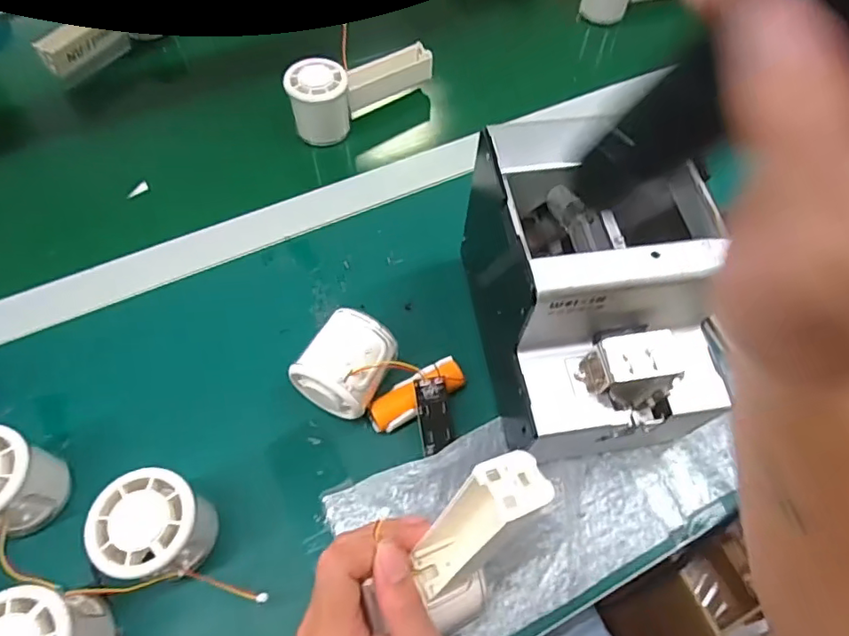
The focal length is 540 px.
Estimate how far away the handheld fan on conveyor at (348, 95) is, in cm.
53.8
